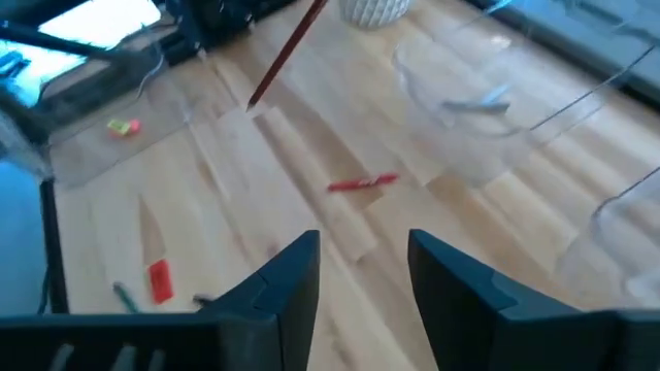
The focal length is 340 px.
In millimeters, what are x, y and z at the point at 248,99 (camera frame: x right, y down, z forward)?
(-144, -142, 544)

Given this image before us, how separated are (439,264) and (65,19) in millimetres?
1052

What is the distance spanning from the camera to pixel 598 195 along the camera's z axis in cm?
36.9

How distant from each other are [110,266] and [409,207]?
1.281 ft

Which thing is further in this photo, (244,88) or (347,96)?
(244,88)

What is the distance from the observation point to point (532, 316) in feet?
0.183

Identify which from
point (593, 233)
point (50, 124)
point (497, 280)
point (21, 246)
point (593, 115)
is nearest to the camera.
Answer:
point (497, 280)

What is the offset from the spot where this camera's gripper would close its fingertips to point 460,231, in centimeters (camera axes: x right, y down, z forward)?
(12.8, 3.2, 26.8)

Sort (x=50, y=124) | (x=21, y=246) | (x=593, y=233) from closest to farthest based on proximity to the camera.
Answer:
1. (x=593, y=233)
2. (x=21, y=246)
3. (x=50, y=124)

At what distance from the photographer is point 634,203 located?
35.8cm

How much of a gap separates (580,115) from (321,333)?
0.413 meters

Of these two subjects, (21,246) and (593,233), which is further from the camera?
(21,246)

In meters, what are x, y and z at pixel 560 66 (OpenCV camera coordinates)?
(0.313, -0.169, 0.466)

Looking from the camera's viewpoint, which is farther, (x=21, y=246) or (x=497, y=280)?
(x=21, y=246)

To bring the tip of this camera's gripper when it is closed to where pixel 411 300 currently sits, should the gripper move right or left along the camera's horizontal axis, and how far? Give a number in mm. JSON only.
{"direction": "right", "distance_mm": 68}

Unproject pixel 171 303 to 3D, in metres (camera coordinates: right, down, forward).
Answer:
(-0.195, 0.138, 0.393)

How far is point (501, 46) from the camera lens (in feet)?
1.656

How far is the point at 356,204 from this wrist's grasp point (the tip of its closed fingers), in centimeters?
30.7

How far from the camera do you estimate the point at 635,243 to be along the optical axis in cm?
33.8

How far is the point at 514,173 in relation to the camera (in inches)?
15.76

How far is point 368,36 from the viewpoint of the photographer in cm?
56.9

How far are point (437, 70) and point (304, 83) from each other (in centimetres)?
20.7

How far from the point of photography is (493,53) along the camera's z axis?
0.501m

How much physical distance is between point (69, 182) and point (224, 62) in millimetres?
317

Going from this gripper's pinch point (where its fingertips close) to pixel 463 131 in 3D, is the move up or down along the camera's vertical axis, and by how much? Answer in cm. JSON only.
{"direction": "up", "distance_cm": 9.2}

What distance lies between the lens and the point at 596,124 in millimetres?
413

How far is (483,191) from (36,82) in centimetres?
83.9
